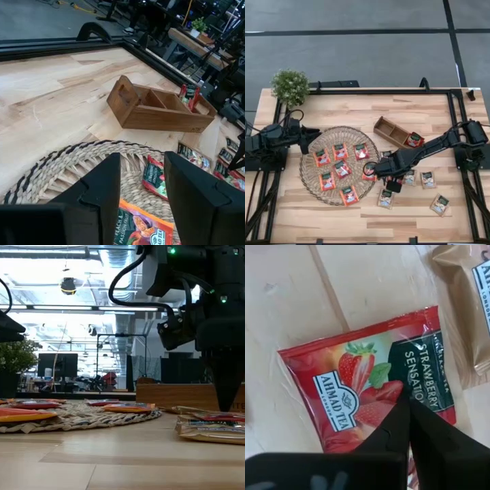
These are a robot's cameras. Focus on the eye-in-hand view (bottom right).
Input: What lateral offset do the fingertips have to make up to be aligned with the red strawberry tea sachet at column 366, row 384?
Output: 2.0 cm to the left
